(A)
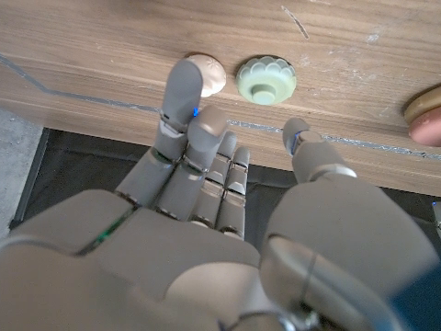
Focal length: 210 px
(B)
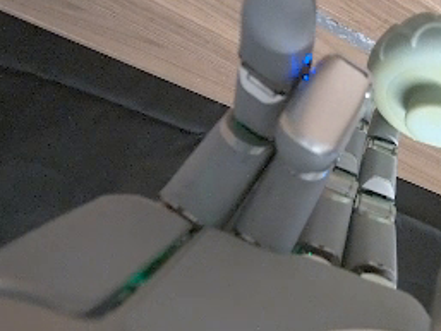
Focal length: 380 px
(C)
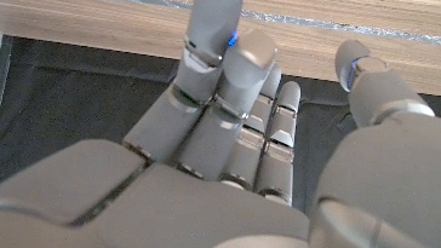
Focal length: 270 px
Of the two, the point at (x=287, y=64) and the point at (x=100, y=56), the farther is the point at (x=100, y=56).
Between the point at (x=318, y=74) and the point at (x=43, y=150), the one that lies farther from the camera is the point at (x=43, y=150).
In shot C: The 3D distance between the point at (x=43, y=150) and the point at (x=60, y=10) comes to 30 cm.
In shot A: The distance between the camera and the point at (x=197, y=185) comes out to 10 cm.
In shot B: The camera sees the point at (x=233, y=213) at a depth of 10 cm.
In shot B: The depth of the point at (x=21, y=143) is 51 cm.
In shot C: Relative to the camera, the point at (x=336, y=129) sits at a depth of 56 cm.
